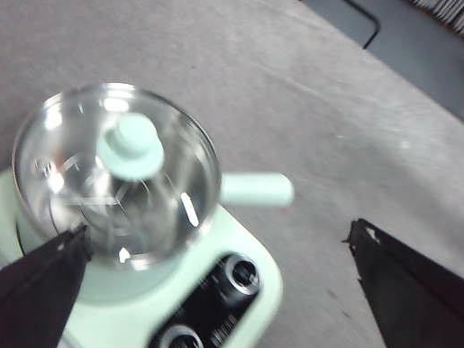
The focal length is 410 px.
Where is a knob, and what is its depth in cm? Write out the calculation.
Location: (179, 338)
Opposite edges: (161, 338), (199, 338)
Span in pixels = 199 − 161 = 38 px
True span ≈ 2.9 cm
Distance from the camera = focal length × true span / span in pixels = 410 × 2.9 / 38 = 31.3 cm
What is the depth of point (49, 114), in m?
0.32
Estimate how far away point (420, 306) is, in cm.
8.6
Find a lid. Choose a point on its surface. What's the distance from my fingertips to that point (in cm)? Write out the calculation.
Where the fingertips would meet: pixel (224, 234), depth ≈ 12.3 cm
Lid: pixel (109, 158), depth ≈ 29.5 cm
Forward = object depth − fingertip depth = 29.5 − 12.3 = 17.2 cm
Right of the fingertips ≈ -8.1 cm
Down from the fingertips ≈ -1.3 cm
Distance = √(forward² + right² + down²) = √(17.2² + (-8.1)² + (-1.3)²) = 19.1 cm
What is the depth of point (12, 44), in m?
0.54
